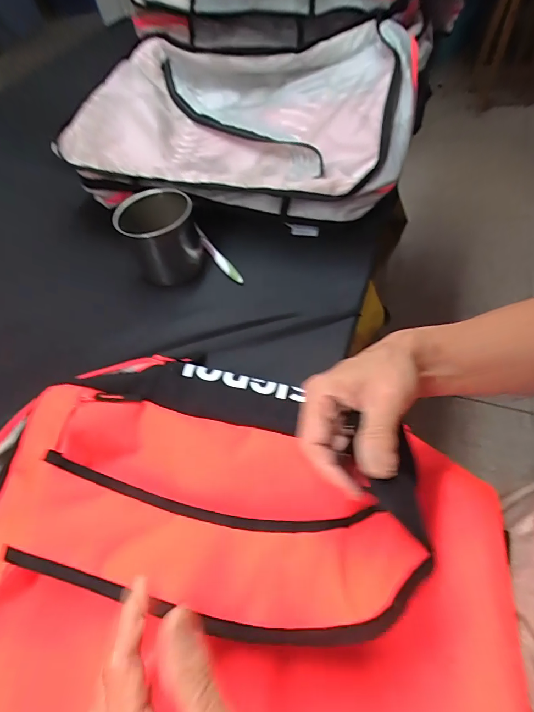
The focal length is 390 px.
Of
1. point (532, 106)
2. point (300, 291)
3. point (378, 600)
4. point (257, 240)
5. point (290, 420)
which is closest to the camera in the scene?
point (378, 600)

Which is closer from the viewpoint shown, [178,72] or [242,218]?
[242,218]

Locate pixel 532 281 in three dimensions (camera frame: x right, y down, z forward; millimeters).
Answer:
(1195, -335, 1767)

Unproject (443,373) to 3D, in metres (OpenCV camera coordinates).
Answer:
(0.146, 0.014, 0.324)

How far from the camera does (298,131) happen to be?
58.9 centimetres

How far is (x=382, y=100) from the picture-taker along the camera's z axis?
0.54 meters

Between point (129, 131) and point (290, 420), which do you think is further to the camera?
point (129, 131)

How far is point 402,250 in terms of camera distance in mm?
1513

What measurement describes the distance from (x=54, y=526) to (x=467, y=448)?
1.09 m

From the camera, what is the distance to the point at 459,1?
1.03m

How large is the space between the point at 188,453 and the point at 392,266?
1.29 meters

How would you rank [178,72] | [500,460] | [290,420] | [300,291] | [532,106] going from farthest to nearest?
[532,106], [500,460], [178,72], [300,291], [290,420]

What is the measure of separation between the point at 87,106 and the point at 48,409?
0.52 metres

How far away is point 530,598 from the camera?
28.9cm

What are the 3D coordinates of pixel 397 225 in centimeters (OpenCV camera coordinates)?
(34.0, -34.0, 102.4)

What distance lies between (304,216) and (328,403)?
0.38 meters

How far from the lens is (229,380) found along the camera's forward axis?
1.372 feet

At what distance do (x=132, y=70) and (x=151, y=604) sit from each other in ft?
2.62

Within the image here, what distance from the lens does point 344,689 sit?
0.881ft

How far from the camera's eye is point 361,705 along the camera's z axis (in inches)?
10.32

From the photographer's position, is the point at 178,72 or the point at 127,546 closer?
the point at 127,546

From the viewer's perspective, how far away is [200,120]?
0.65 m

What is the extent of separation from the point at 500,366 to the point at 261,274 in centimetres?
33.1
